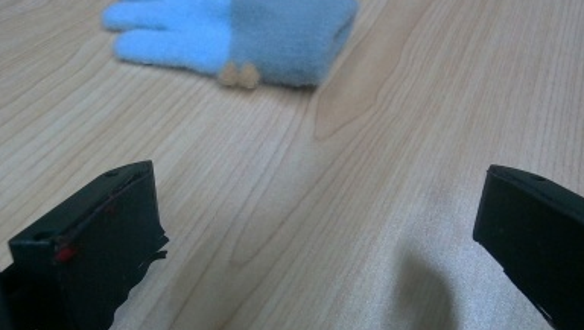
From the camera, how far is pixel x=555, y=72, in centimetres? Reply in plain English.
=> The z-distance from the camera to pixel x=555, y=72 is 15.9cm.
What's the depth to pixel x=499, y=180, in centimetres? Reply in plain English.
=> From the lens, pixel x=499, y=180 is about 8.0cm away.
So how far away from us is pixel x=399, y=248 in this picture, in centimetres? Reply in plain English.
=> Pixel x=399, y=248 is at a depth of 10.9cm.
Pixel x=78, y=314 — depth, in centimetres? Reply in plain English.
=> Pixel x=78, y=314 lies at roughly 5.9cm from the camera.
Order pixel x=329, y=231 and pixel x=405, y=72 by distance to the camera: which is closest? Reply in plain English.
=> Between pixel x=329, y=231 and pixel x=405, y=72, the one more in the foreground is pixel x=329, y=231.
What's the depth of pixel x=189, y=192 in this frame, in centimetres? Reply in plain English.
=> The estimated depth of pixel x=189, y=192 from the camera is 11.8cm.
